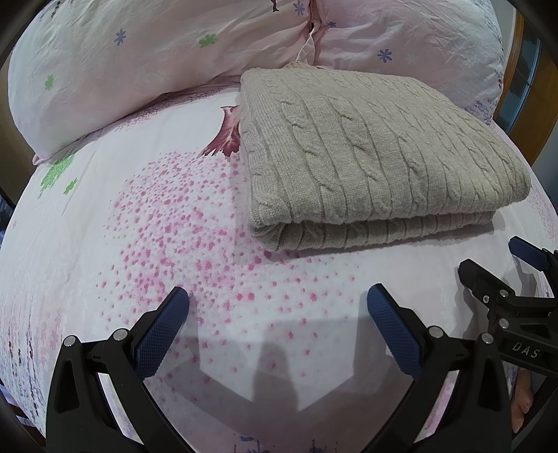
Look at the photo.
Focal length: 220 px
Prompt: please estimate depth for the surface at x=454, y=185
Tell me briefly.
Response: The surface at x=454, y=185 lies at roughly 0.095 m from the camera.

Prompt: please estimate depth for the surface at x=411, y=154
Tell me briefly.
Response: The surface at x=411, y=154 lies at roughly 0.097 m from the camera.

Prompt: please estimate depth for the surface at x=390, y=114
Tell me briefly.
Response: The surface at x=390, y=114 lies at roughly 0.115 m from the camera.

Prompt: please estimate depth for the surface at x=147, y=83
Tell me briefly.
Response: The surface at x=147, y=83 lies at roughly 0.197 m from the camera.

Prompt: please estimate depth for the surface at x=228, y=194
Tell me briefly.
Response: The surface at x=228, y=194 lies at roughly 0.150 m from the camera.

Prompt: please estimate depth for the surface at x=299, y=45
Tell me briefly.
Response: The surface at x=299, y=45 lies at roughly 0.219 m from the camera.

